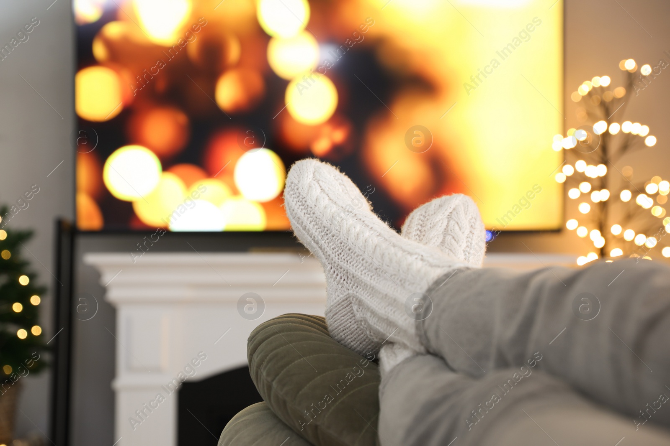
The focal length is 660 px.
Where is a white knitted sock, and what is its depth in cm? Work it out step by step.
Location: (360, 261)
Opposite edges: (297, 161), (419, 350)
Apparent size = sqrt((419 - 297)^2 + (350 - 161)^2) = 225 px
Real size: about 25.0 cm
Distance = focal length * real size / apparent size = 660 * 25.0 / 225 = 73.3 cm
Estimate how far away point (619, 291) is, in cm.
51.7
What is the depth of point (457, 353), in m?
0.56
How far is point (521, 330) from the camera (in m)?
0.54
